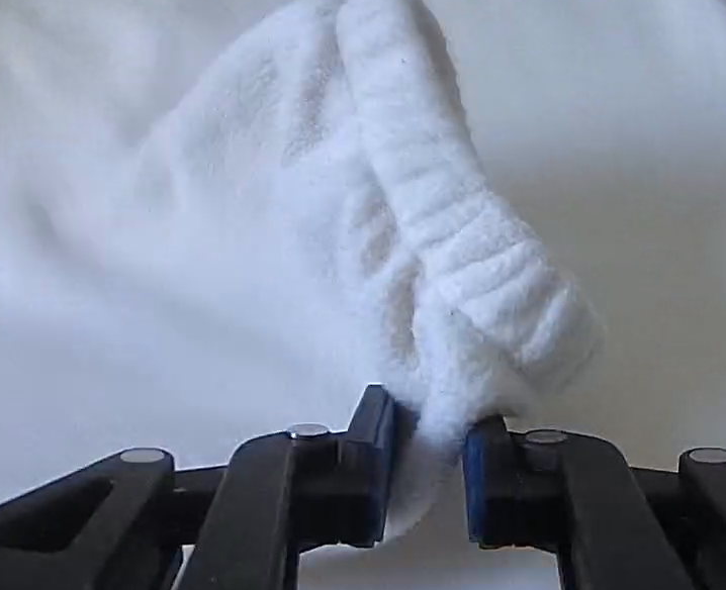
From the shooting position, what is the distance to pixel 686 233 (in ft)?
0.647

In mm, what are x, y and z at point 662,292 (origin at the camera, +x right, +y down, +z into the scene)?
(76, 0, 183)

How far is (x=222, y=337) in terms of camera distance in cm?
20.1

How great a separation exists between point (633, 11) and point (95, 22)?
0.289 meters

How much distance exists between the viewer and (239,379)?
0.190 metres

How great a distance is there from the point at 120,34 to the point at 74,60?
29mm

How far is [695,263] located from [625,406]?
0.172 ft

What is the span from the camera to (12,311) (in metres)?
0.233

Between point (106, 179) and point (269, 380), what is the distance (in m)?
0.140

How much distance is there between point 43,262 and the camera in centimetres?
25.2

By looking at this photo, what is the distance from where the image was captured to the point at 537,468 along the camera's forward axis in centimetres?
9.6

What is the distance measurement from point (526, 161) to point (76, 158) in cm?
18.7

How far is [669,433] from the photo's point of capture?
0.499 feet

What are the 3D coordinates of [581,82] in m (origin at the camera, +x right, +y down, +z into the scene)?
(0.080, -0.078, 0.265)

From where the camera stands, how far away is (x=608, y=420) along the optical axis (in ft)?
0.521

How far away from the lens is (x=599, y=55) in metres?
0.276

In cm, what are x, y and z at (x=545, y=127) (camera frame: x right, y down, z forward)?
(6.1, -5.6, 24.7)

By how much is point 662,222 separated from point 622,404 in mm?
66
